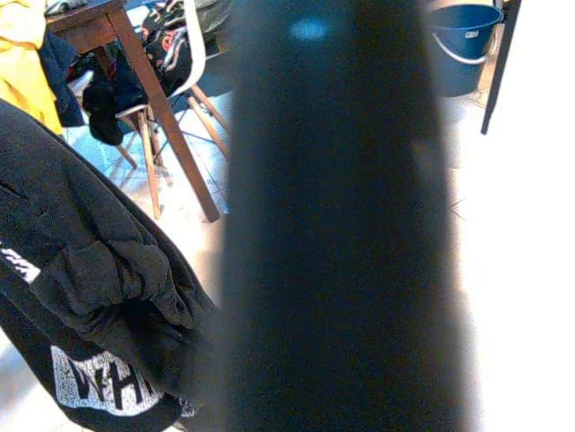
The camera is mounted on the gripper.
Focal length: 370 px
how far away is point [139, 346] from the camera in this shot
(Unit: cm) 33.0 centimeters
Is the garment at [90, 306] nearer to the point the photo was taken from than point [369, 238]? No
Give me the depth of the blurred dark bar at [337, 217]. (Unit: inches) 4.9 inches
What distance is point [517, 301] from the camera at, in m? 0.826 meters
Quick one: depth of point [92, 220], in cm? 29.1 centimeters
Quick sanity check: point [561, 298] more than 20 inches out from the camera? Yes
